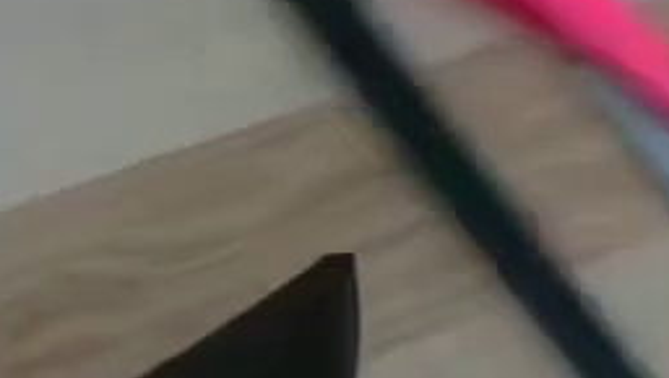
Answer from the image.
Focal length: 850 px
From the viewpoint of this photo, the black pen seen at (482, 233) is 15 cm away.
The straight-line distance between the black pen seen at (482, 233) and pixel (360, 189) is 2 cm.
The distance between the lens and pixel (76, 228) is 14 cm.
